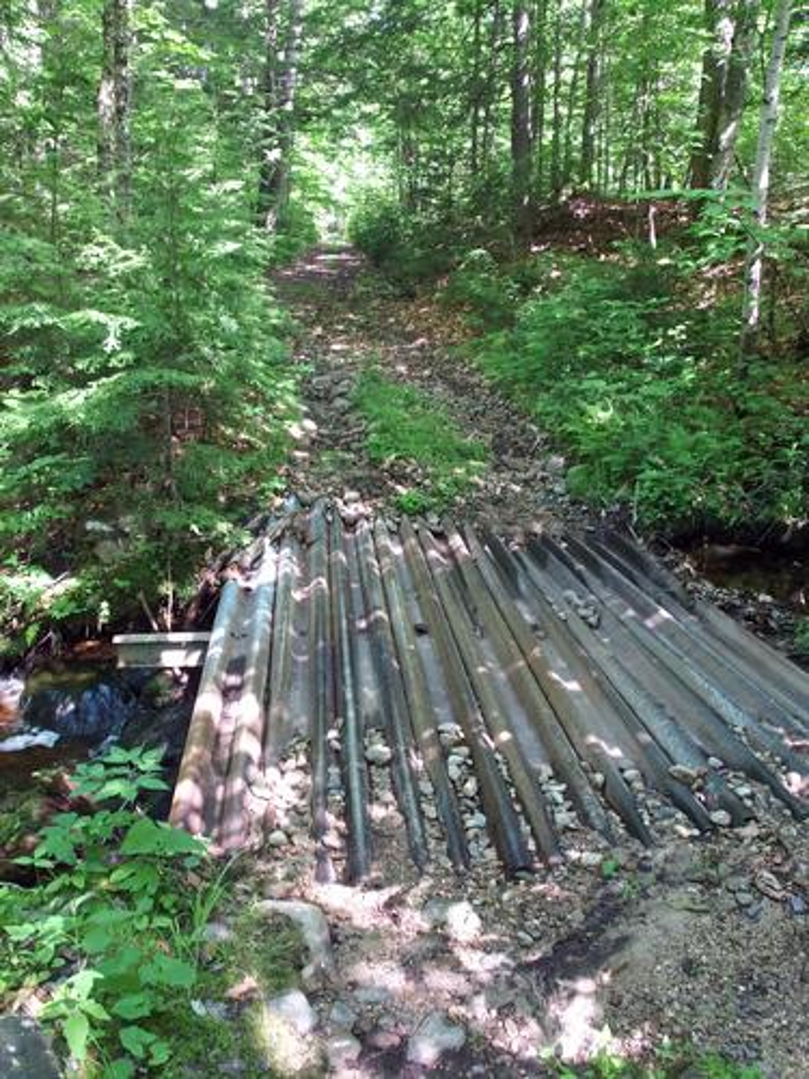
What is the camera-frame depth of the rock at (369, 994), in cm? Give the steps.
Edges: (354, 996), (388, 994)
Actual size across the view: about 15.3 cm
Apparent size = sqrt((388 - 354)^2 + (996 - 994)^2) = 34 px
Focal length: about 740 px
Depth = focal length * actual size / apparent size = 740 * 15.3 / 34 = 333.0 cm
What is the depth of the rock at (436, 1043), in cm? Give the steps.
Edges: (444, 1014), (411, 1063)
Actual size across the view: about 25.0 cm
Apparent size = sqrt((444 - 411)^2 + (1063 - 1014)^2) = 59 px
Depth = focal length * actual size / apparent size = 740 * 25.0 / 59 = 313.6 cm
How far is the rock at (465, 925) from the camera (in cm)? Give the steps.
Edges: (463, 900), (463, 943)
Actual size across the view: about 21.5 cm
Apparent size = 943 - 900 = 43 px
Depth = focal length * actual size / apparent size = 740 * 21.5 / 43 = 370.0 cm
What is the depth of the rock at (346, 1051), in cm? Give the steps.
Edges: (343, 1032), (343, 1068)
Actual size across the view: about 14.8 cm
Apparent size = 1068 - 1032 = 36 px
Depth = focal length * actual size / apparent size = 740 * 14.8 / 36 = 304.2 cm
